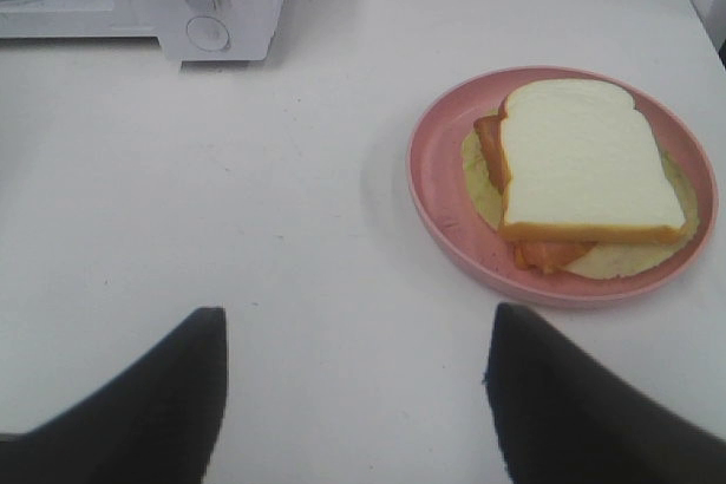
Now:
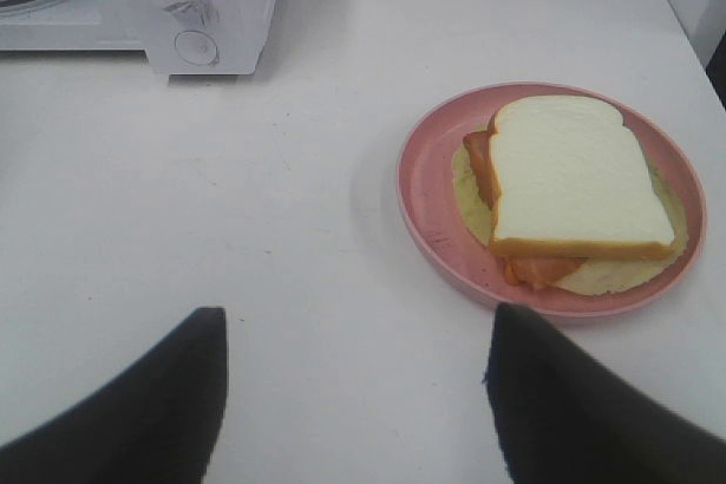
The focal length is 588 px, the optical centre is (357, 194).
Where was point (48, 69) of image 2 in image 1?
[62, 55]
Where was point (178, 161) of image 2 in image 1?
[191, 146]
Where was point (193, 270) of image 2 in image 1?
[207, 254]
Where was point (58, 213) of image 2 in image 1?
[74, 198]
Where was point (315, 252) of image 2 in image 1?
[327, 236]
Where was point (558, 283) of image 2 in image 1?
[568, 267]
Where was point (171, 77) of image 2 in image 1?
[183, 63]
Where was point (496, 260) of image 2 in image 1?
[506, 244]
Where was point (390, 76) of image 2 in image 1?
[400, 60]
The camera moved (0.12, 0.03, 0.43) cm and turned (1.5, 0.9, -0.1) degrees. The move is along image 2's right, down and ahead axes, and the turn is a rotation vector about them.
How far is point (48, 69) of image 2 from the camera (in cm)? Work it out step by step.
Same point in image 1: (62, 55)
Lens distortion: small
Without the rotation = (62, 55) rotated by (-1.5, -0.9, 0.1) degrees = (52, 70)
Disparity in x = 52 - 48 = 4 px, too small to triangulate
Depth ≈ 56.8 cm
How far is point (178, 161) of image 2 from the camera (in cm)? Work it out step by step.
Same point in image 1: (191, 146)
Lens distortion: small
Without the rotation = (191, 146) rotated by (-1.5, -0.9, 0.1) degrees = (181, 161)
Disparity in x = 181 - 178 = 3 px, too small to triangulate
Depth ≈ 48.5 cm
